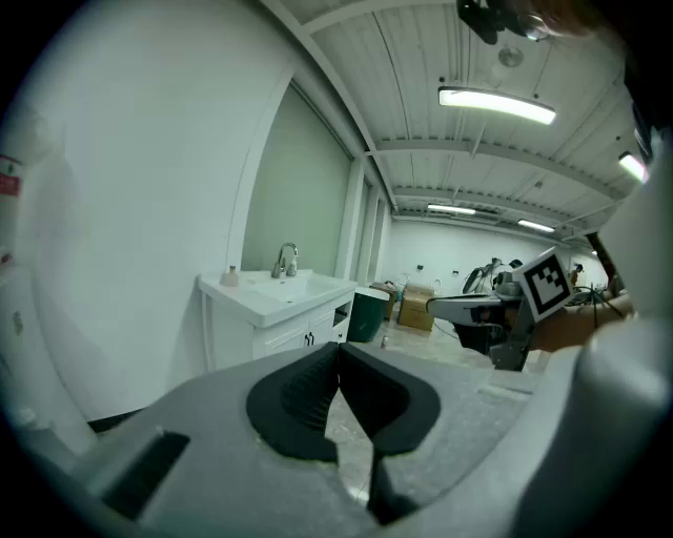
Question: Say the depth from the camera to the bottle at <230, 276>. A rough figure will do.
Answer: 0.75 m.

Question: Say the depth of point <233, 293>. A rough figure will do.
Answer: 0.62 m.

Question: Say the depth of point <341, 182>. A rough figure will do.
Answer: 2.08 m.

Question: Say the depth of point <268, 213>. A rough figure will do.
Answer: 1.16 m.

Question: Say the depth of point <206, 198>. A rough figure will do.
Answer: 0.62 m.

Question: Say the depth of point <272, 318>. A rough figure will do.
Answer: 0.52 m.

